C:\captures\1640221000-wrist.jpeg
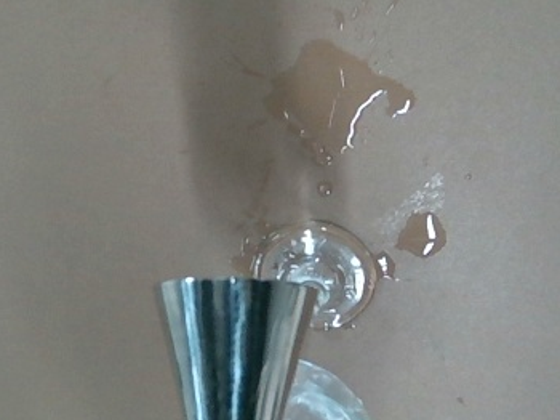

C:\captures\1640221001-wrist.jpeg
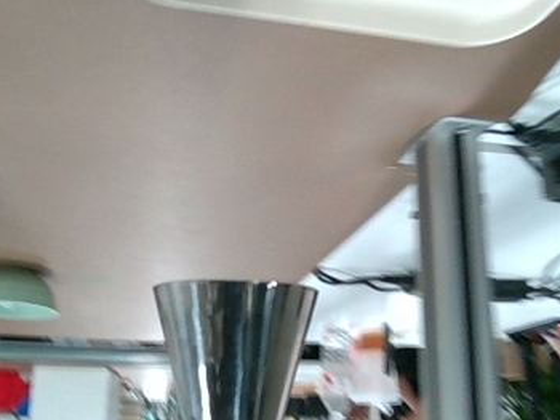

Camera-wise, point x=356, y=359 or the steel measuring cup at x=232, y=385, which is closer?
steel measuring cup at x=232, y=385
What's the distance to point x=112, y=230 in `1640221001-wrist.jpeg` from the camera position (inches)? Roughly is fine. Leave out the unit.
29
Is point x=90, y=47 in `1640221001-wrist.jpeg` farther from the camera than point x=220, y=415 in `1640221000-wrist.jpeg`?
Yes
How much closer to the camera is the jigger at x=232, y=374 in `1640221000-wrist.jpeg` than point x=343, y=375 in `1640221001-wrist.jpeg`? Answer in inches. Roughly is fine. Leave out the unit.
49
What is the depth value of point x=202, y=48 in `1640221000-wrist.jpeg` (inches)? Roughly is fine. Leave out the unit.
12
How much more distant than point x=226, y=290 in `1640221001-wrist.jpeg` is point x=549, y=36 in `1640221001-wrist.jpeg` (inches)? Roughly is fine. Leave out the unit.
9
